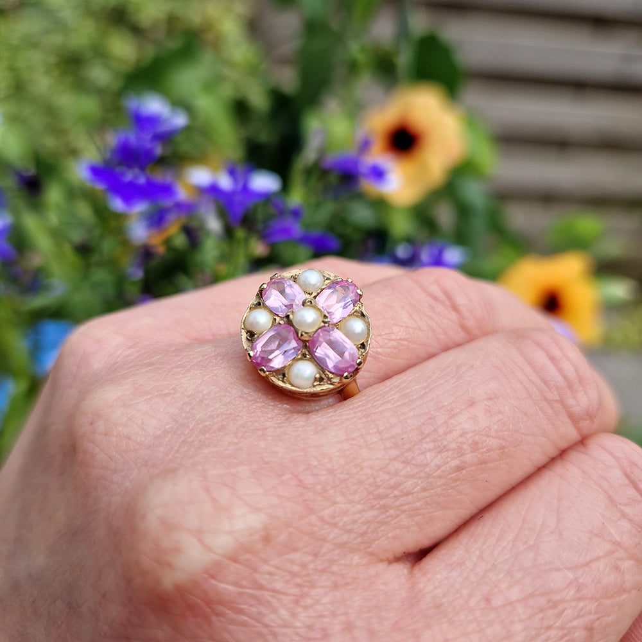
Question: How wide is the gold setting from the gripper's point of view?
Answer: 0.015m

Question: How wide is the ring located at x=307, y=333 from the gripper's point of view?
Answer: 0.016m

